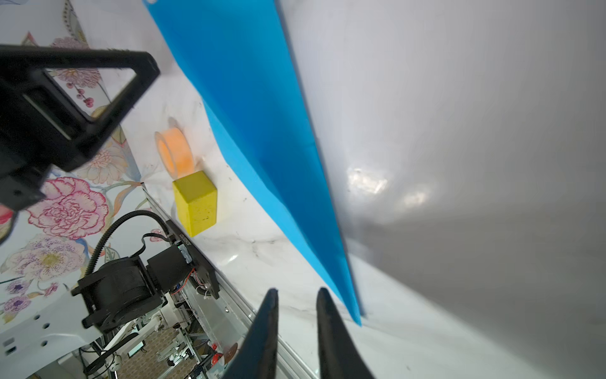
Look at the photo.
Q: Is a small leftward camera yaw a good way to centre the small yellow block at (194, 188)?
A: yes
Q: Is the small yellow block at (194, 188) closer to the image's left edge than to its right edge?
A: yes
